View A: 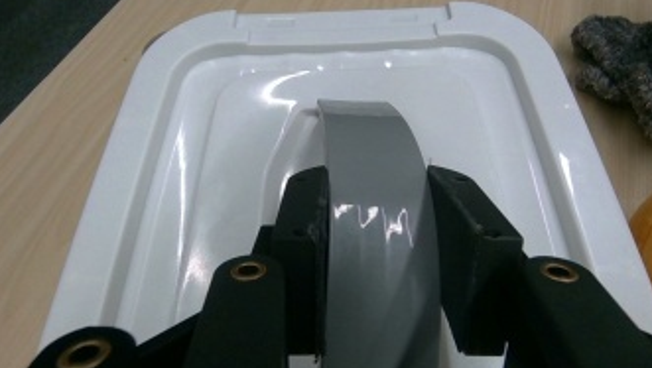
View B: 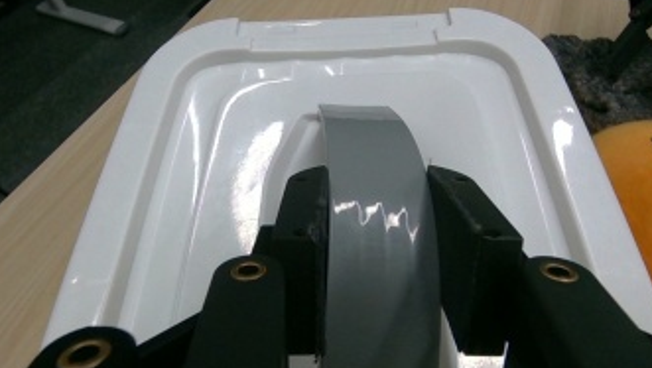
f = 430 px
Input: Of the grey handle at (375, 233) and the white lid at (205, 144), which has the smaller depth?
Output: The grey handle.
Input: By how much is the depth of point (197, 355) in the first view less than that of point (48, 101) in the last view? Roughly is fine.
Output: 59 inches.
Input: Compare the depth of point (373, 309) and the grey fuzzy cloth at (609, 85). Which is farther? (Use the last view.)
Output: The grey fuzzy cloth at (609, 85).
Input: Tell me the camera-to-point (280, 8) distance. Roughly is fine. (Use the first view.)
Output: 15 inches.
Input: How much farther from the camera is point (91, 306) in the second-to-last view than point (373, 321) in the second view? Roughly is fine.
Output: 2 inches.
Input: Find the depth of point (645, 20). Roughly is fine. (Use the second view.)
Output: 12 inches.
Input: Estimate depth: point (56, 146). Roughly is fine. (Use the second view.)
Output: 55 inches.
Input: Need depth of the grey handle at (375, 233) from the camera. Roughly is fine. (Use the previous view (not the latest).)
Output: 3 inches.
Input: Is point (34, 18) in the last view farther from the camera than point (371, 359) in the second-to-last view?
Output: Yes.
